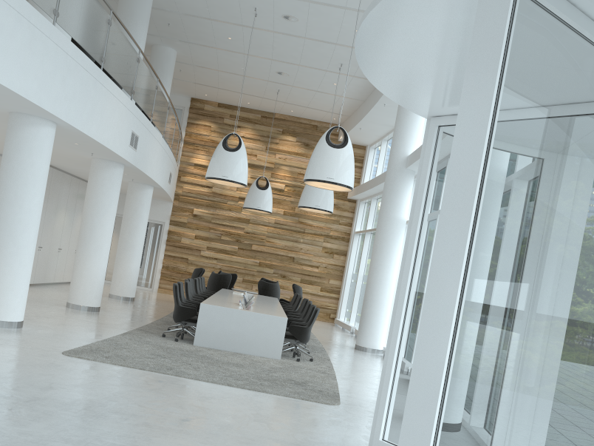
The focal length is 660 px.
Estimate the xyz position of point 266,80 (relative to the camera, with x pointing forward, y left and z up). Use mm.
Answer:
(18938, 864, 3999)

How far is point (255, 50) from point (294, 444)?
489 inches

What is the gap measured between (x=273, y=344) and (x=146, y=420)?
17.5ft

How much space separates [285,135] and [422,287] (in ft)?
57.0

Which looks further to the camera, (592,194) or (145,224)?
(145,224)

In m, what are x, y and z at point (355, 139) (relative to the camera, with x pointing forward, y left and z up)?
(21.92, -1.94, 2.73)

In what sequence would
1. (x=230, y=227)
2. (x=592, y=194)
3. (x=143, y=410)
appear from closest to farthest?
(x=592, y=194) → (x=143, y=410) → (x=230, y=227)

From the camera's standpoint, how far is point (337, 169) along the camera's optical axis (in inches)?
435

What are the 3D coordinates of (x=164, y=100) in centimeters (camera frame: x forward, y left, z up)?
(1593, 315, 290)

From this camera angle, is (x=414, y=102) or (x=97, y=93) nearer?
(x=414, y=102)

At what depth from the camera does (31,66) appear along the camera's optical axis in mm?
8471

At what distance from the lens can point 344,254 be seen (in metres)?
22.4

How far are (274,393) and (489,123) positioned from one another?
19.1ft

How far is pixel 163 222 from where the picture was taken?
73.8 ft

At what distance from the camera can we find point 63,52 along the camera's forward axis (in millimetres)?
9295

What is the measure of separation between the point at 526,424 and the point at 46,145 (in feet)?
28.8

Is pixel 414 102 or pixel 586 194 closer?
pixel 586 194

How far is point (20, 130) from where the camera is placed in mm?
9580

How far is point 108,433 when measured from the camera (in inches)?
205

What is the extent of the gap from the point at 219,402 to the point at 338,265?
1556 centimetres

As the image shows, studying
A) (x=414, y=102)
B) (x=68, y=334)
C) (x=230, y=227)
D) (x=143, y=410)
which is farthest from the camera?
(x=230, y=227)

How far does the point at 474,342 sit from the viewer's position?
2720mm

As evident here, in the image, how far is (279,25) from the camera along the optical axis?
14.6 meters
